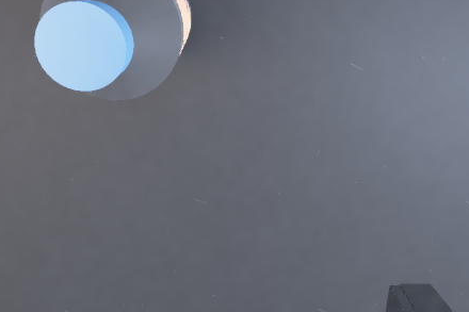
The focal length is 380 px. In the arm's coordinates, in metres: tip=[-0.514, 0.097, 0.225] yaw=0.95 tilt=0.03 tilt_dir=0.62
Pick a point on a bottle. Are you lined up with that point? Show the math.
Bottle: pixel (103, 36)
Spot straight below the gripper: (199, 86)
Gap right in the picture ~ -0.027 m
Gap up in the picture ~ 0.052 m
Picture right, in the arm's axes = (cos(yaw), sin(yaw)) = (cos(0.95), sin(0.95)) = (0.582, 0.813)
Picture up, in the arm's axes = (-sin(yaw), cos(yaw)) = (-0.813, 0.582)
Move = gap right * picture right + gap up * picture up = -0.027 * (0.582, 0.813) + 0.052 * (-0.813, 0.582) = (-0.058, 0.008) m
New position = tip + move = (-0.514, 0.097) + (-0.058, 0.008) = (-0.572, 0.105) m
Distance to move = sqrt((-0.058)**2 + 0.008**2) = 0.059 m
Lined up (within 0.02 m)? 0.059 >= 0.02, so no
